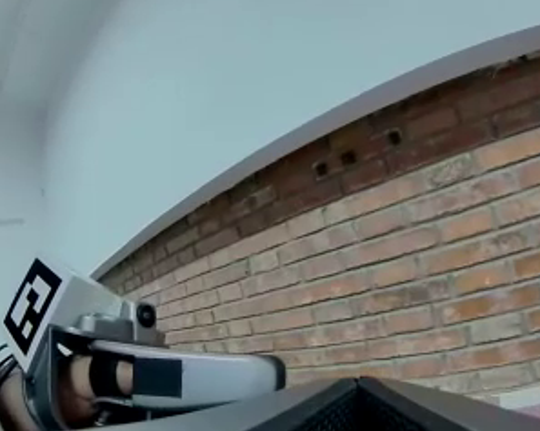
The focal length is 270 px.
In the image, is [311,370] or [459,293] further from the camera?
[311,370]

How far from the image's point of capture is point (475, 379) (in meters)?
0.419

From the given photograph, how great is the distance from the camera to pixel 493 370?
0.395 m

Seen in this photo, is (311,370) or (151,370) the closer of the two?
(151,370)

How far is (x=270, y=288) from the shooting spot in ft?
2.598

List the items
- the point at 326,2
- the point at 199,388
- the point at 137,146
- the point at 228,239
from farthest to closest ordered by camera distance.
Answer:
the point at 137,146, the point at 228,239, the point at 326,2, the point at 199,388

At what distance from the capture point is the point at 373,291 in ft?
1.923

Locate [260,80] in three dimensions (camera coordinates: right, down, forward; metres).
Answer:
(-0.031, -0.305, 0.619)

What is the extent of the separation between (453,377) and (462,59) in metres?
0.662

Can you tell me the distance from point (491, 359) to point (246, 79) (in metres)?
0.848

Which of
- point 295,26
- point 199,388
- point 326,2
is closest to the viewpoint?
point 199,388

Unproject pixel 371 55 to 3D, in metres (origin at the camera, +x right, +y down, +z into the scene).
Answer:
(0.169, -0.301, 0.451)

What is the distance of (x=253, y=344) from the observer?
84.3 cm

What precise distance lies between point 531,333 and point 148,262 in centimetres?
140.0

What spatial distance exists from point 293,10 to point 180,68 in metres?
0.410

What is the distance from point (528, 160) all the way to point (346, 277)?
1.582 ft

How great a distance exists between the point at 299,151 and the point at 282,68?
21.6 centimetres

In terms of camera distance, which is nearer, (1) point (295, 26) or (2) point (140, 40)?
(1) point (295, 26)

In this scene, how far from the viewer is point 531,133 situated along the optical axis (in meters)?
0.369

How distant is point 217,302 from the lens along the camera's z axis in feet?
3.118

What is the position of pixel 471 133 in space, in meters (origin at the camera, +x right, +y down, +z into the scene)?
(0.394, -0.181, 0.449)

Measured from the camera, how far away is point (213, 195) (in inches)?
33.08

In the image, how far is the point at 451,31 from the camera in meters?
0.358
